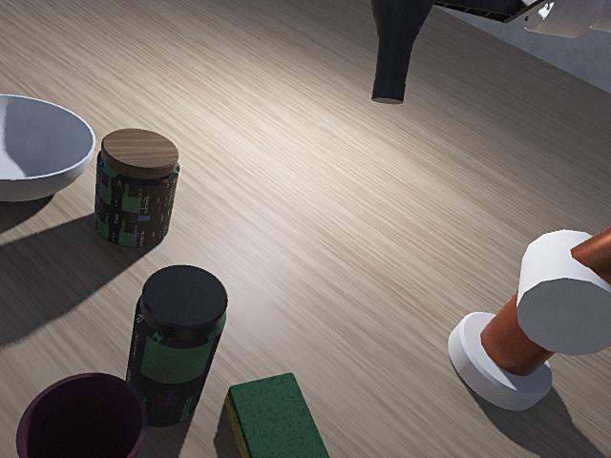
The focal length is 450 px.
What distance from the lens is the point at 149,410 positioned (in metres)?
0.364

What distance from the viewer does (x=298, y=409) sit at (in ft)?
1.352

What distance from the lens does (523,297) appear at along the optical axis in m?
0.454

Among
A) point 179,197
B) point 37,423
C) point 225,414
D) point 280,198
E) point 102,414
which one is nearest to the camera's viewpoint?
point 37,423

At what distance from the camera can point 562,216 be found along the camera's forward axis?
99.0cm

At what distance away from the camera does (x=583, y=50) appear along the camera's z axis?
2376 mm

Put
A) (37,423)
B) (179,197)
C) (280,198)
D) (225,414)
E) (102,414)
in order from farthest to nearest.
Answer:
(280,198)
(179,197)
(225,414)
(102,414)
(37,423)

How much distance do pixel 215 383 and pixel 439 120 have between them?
987mm

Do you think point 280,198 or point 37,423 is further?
point 280,198

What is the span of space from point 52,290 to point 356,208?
0.456m

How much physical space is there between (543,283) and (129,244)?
439 mm

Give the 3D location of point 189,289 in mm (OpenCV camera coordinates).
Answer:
(-84, 44, 328)

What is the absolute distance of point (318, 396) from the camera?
0.458m

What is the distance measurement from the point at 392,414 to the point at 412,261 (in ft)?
0.876

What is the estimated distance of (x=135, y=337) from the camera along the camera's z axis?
32.9 cm

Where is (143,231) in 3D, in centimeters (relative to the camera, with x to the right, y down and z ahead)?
(-18.2, 0.3, 51.0)

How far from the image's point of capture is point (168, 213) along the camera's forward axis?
1.721ft

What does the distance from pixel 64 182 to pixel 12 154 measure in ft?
0.417

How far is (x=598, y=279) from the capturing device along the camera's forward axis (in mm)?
426

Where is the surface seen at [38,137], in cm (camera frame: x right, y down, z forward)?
(-34.6, -11.8, 58.9)

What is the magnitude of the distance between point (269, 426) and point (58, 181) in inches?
13.50

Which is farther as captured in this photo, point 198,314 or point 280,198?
point 280,198
